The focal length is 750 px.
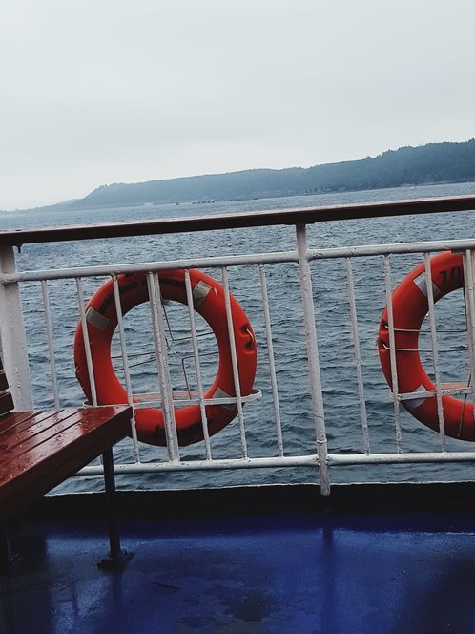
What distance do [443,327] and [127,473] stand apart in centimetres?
1494

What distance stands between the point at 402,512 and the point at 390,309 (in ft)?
2.75

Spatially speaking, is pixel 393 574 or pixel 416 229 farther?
pixel 416 229

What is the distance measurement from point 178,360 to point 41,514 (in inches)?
460

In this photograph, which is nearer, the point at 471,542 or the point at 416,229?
the point at 471,542

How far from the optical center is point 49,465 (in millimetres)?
2332

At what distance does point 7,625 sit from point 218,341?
1.73 meters

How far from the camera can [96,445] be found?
2.64 metres

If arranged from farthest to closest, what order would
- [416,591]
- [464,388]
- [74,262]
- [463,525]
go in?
[74,262] → [464,388] → [463,525] → [416,591]

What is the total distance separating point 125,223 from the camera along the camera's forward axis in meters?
3.12

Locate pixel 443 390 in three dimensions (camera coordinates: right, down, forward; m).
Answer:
(1.01, 0.35, 3.72)

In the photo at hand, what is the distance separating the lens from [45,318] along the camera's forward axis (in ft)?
10.5

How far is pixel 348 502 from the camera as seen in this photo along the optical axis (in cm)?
320

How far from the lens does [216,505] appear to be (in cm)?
327

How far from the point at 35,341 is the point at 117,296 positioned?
1698 cm

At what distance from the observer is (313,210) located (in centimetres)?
306

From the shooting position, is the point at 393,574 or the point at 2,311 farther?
the point at 2,311

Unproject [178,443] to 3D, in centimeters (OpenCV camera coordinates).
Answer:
(-28, 60, 371)

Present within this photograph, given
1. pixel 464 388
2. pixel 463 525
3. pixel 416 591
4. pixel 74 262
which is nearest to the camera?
pixel 416 591

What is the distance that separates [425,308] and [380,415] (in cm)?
900

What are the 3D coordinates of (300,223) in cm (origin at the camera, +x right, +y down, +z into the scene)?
(26, -38, 302)

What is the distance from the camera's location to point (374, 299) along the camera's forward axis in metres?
21.0

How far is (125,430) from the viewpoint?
293 cm
